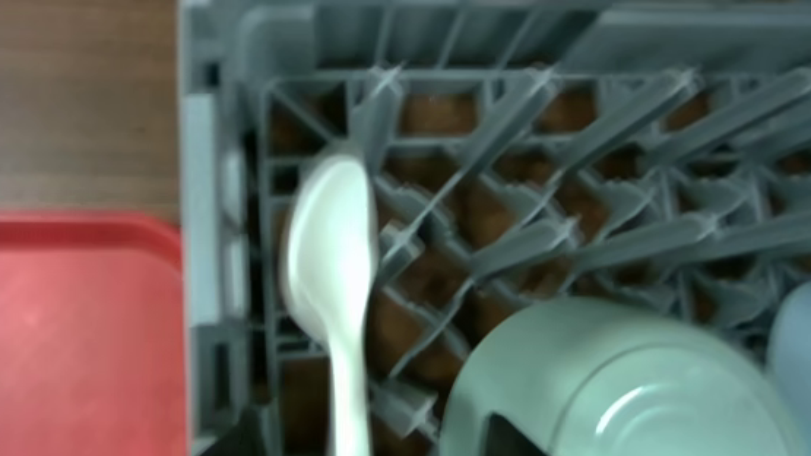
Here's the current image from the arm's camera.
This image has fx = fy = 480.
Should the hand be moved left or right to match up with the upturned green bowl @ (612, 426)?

right

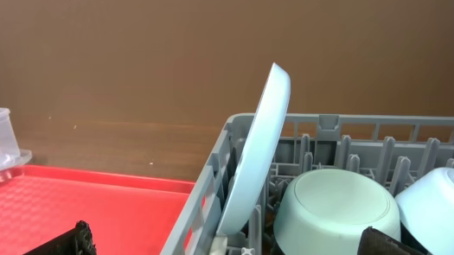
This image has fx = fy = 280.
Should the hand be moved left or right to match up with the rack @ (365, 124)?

right

